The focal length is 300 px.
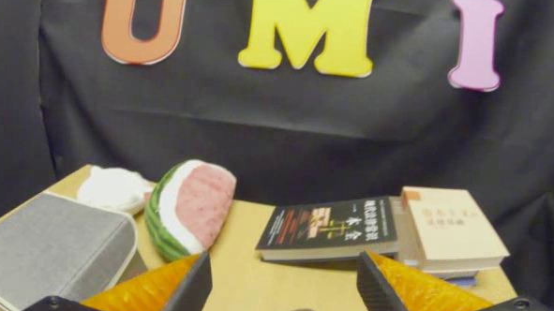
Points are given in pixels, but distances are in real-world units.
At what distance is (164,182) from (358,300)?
0.427 meters

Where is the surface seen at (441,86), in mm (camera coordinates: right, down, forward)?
(437, -202, 702)

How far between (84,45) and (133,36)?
20.0 cm

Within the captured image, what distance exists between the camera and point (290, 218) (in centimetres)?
60.1

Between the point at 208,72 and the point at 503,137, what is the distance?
89.0 cm

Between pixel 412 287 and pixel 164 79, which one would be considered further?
pixel 164 79

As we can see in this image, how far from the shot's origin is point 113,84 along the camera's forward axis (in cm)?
82.8

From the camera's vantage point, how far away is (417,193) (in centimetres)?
56.1

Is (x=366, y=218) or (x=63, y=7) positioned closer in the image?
(x=366, y=218)

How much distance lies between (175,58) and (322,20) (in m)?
0.426

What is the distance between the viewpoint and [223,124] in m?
0.830

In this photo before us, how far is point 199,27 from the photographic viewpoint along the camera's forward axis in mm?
747

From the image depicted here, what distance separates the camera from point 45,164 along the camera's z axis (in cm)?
89.5

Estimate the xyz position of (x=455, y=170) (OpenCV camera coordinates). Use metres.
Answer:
(0.518, 0.063, 0.777)

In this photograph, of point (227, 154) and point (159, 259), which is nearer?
point (159, 259)

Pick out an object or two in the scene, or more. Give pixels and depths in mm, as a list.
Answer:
- table [251, 304]: 439 mm

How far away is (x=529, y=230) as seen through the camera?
2.496 ft

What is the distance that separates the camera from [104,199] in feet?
1.827
